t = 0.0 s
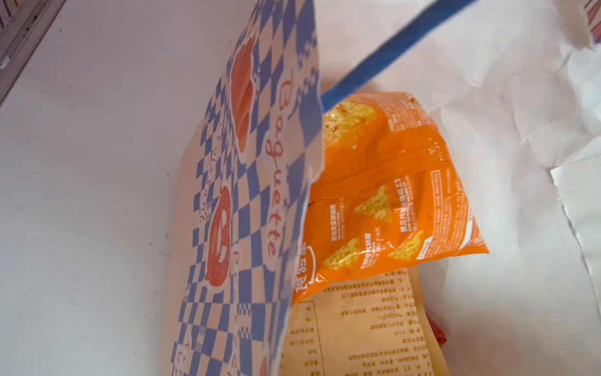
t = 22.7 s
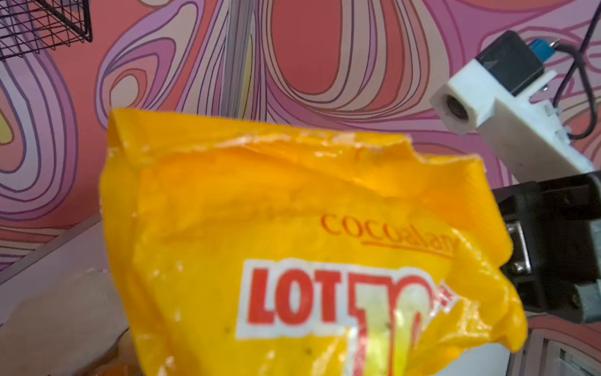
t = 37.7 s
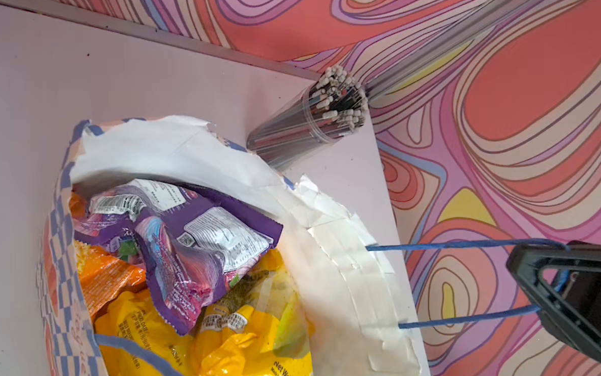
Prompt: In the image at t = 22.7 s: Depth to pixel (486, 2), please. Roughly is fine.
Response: 51 centimetres

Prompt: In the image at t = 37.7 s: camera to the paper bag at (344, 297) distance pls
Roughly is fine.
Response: 32 centimetres

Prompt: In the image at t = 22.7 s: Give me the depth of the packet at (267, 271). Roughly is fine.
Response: 5 centimetres

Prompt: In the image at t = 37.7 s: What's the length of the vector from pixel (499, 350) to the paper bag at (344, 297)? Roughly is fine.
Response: 58 centimetres

